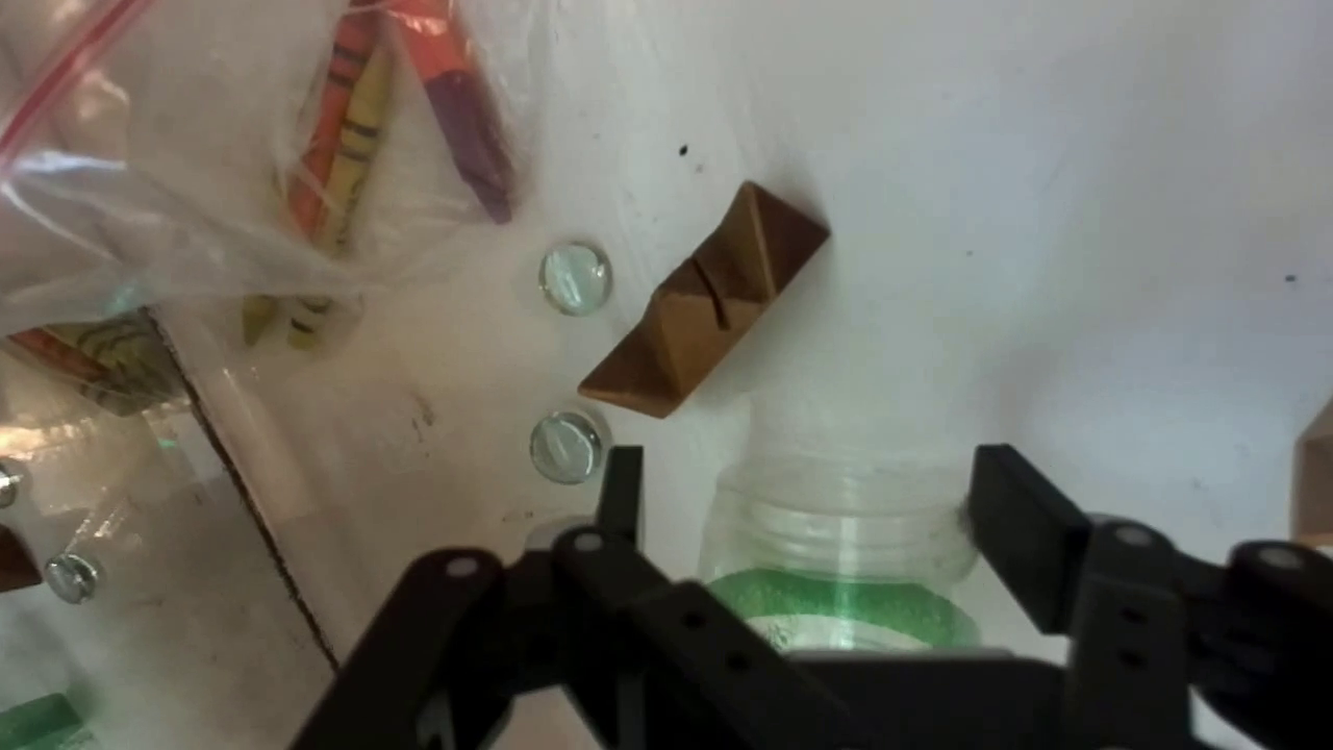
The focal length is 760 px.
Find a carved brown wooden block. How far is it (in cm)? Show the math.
Pixel: (714, 295)
Opposite edges: (624, 406), (790, 205)
Span in pixels = √((790 − 624)² + (406 − 205)²) = 261 px
Physical span ≈ 5.9 cm
Distance = focal length × physical span / span in pixels = 760 × 5.9 / 261 = 17.2 cm
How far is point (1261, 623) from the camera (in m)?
0.11
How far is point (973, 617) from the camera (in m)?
0.19
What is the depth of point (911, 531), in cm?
18.4
